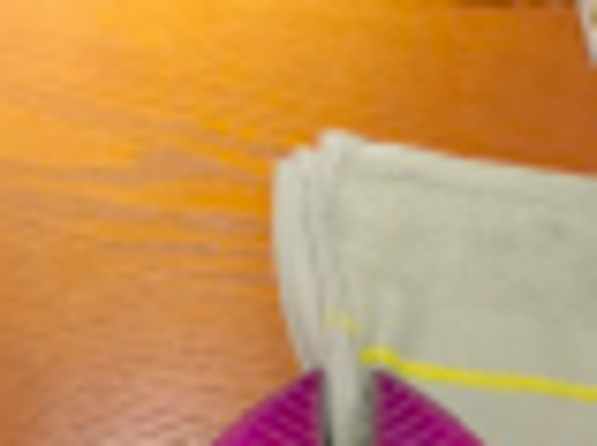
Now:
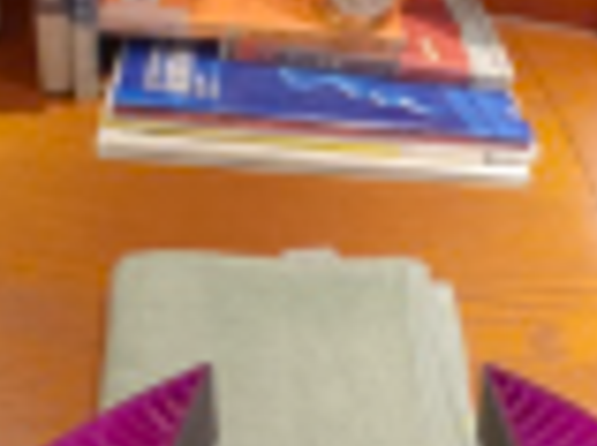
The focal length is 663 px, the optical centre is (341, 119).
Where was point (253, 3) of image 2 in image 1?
out of view
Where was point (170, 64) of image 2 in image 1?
out of view
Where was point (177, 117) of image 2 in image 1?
out of view
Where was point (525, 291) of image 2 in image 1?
out of view
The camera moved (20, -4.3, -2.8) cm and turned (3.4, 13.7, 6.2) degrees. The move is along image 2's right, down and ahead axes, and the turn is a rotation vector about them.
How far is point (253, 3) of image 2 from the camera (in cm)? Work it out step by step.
Match in image 1: out of view, so can't triangulate
Depth ~ 46.4 cm
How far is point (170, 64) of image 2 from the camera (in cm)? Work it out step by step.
Match in image 1: out of view, so can't triangulate
Depth ~ 43.6 cm
